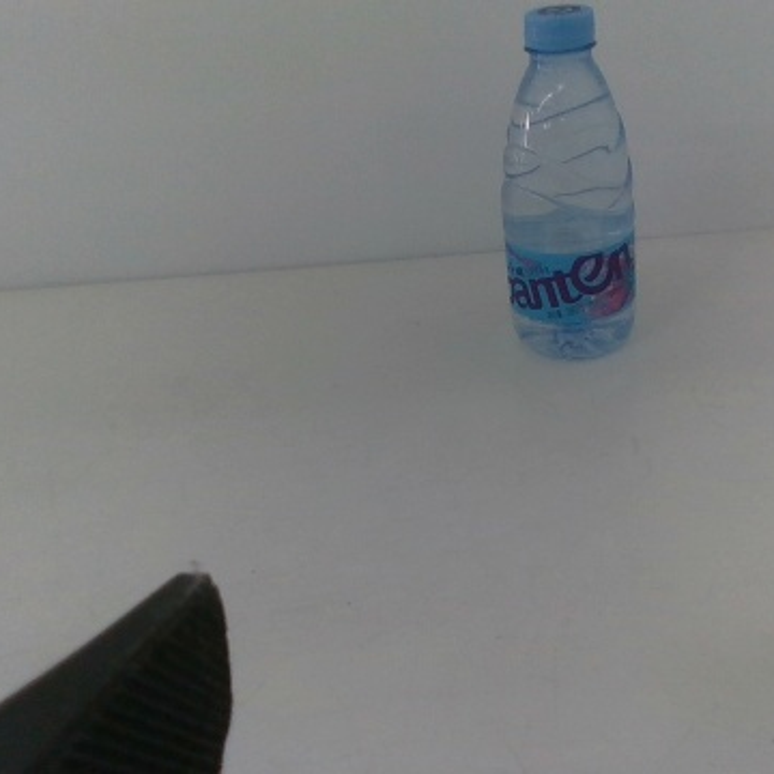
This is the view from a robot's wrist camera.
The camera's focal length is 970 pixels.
Input: how do i move the hand so it points straight at the bottle at pixel [568, 170], left/right and up/down
Use centimetres.
Output: 3.7 cm right, then 0.9 cm up.
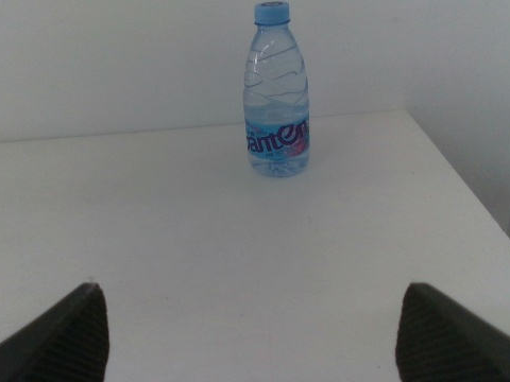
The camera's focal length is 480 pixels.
Input: how do i move the hand so it points straight at the bottle at pixel [275, 80], left/right and up/down
Use centimetres.
Output: 3.6 cm right, then 1.3 cm up.
